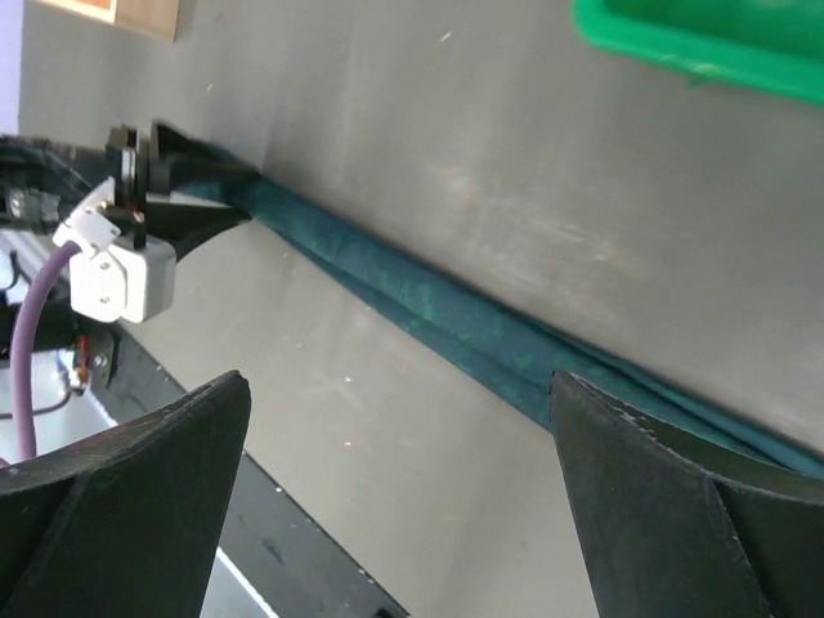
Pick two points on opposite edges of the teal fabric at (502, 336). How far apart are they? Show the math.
Physical size ~ 4.9 cm
Endpoints: (480, 382), (515, 312)
Size in the image = sqrt((515 - 480)**2 + (382 - 312)**2) = 78 px
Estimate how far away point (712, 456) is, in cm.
8.6
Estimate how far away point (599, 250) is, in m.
0.264
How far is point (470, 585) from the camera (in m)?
0.336
